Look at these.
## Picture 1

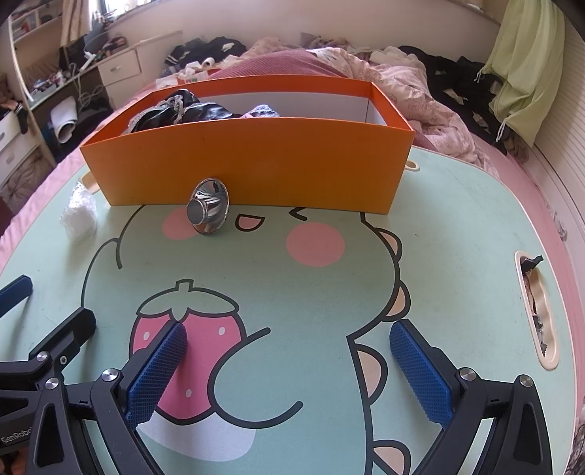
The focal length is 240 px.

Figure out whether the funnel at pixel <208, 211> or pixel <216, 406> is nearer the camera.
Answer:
pixel <216, 406>
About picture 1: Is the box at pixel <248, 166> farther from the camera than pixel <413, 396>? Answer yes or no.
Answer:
yes
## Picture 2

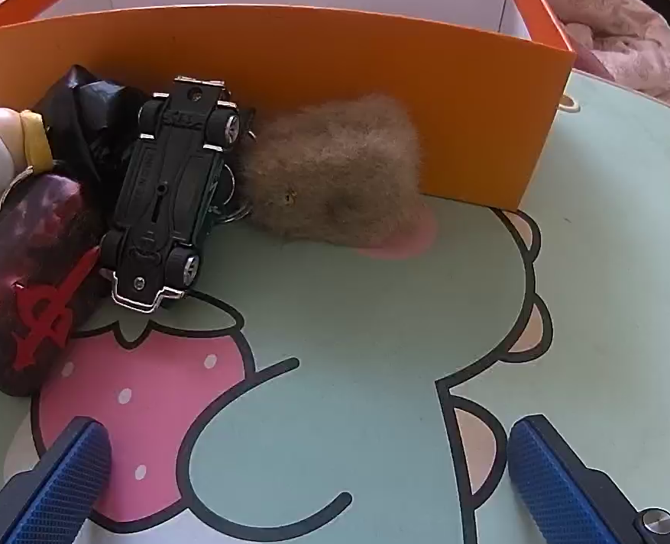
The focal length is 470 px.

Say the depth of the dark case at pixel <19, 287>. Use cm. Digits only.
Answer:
10.9
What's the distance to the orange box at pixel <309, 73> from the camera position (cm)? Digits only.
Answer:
14.2
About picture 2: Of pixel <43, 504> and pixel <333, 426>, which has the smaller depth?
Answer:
pixel <43, 504>
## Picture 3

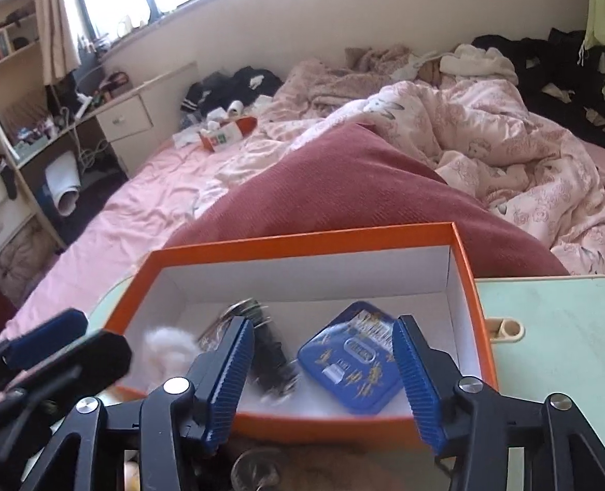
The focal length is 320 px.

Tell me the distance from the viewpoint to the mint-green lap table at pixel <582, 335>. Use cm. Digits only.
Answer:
15.1
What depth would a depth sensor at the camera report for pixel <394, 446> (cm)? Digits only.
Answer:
14.4
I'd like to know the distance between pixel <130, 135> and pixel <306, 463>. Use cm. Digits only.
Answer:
145.8
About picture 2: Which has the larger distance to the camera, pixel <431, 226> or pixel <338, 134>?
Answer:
pixel <431, 226>
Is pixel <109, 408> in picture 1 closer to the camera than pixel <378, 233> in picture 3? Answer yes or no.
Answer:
yes
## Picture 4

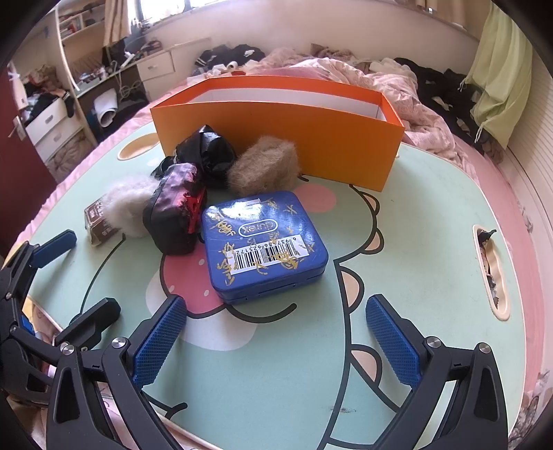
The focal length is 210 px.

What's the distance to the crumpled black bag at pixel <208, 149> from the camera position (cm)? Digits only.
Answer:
15.7
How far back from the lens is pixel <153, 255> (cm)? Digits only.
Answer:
14.9
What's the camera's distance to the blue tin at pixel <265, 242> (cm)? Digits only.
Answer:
11.9
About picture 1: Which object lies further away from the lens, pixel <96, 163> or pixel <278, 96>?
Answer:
pixel <278, 96>
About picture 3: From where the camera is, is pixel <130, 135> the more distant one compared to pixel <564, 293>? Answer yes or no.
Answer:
yes
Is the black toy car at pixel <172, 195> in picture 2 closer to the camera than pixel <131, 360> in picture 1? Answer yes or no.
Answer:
no
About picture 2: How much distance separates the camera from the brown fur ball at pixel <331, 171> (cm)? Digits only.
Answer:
14.5
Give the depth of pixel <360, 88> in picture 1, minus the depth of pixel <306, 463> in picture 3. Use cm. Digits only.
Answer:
6.0
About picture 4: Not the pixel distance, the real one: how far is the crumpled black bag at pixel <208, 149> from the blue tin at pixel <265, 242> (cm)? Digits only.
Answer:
9.4
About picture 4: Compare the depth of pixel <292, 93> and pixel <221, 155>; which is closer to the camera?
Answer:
pixel <221, 155>
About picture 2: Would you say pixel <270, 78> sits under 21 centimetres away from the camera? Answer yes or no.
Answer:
yes
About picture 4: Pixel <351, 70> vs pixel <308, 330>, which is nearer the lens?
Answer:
pixel <308, 330>
